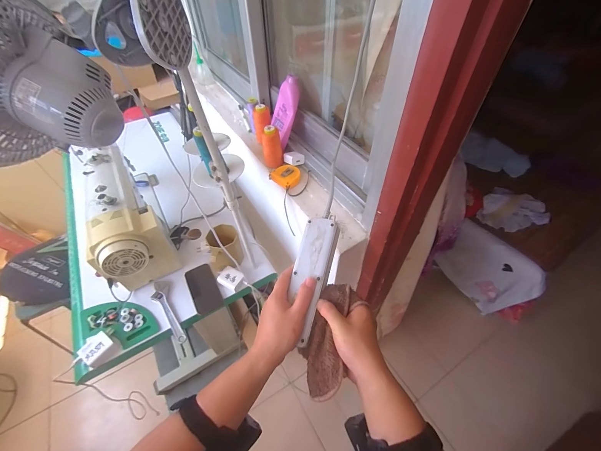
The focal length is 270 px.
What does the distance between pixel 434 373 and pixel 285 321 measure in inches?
50.37

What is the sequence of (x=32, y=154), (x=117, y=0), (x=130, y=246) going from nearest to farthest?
(x=117, y=0) → (x=32, y=154) → (x=130, y=246)

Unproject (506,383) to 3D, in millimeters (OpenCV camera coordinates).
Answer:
(865, 665, 1120)

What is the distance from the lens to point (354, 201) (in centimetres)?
61.3

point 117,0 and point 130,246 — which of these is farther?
point 130,246

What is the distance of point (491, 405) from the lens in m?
1.112

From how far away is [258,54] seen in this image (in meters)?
0.738

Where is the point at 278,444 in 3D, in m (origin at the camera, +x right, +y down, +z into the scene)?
(-0.097, 0.956, 1.165)

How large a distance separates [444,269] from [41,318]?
221.4 centimetres

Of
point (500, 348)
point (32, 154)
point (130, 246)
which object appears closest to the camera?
point (32, 154)

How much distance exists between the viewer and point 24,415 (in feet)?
4.056

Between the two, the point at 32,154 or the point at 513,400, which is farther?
the point at 513,400

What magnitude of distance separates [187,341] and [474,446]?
1318 mm

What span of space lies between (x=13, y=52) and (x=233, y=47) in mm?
1068

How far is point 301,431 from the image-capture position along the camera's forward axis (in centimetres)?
117.7

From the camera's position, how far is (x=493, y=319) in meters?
1.339

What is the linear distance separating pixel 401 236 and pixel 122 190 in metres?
0.689

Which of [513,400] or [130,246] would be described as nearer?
[130,246]

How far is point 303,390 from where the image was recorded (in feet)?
4.051

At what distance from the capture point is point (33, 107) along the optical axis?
1.084 feet

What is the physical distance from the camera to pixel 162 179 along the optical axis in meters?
1.082

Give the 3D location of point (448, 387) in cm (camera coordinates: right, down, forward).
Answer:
(67.6, 73.7, 121.5)

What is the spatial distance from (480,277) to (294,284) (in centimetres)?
132.0
